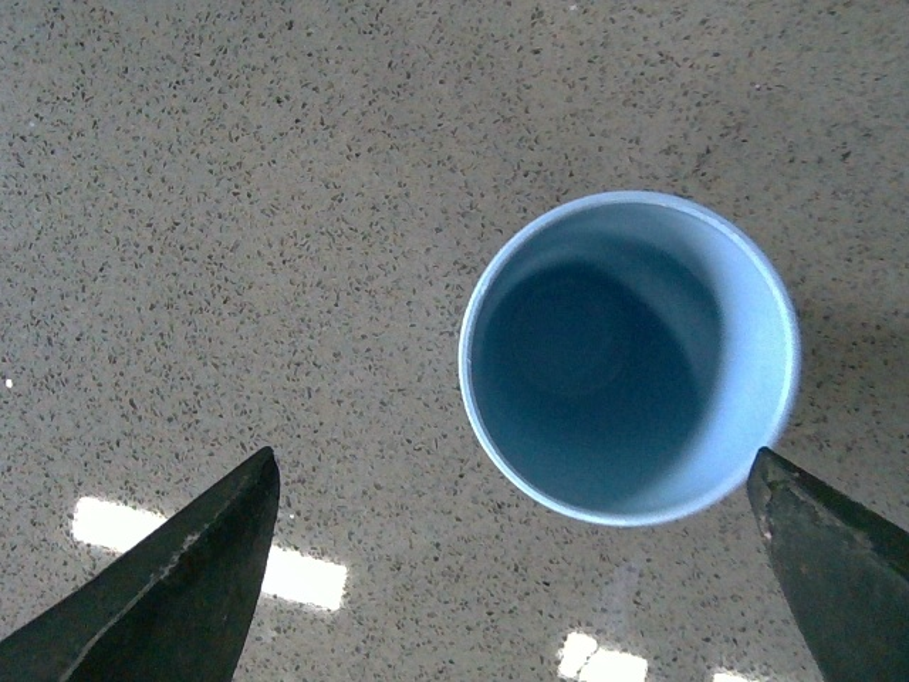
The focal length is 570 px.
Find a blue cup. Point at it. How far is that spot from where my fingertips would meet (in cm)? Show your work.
Where the fingertips would meet: at (503, 469), depth ≈ 10.2 cm
Blue cup: at (629, 348), depth ≈ 22.8 cm
Forward = object depth - fingertip depth = 22.8 - 10.2 = 12.6 cm
Right of the fingertips ≈ 6.2 cm
Down from the fingertips ≈ -2.2 cm
Total distance = √(forward² + right² + down²) = √(12.6² + 6.2² + (-2.2)²) = 14.2 cm
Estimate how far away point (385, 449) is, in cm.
23.7
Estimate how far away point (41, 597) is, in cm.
25.1
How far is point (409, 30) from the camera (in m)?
0.23
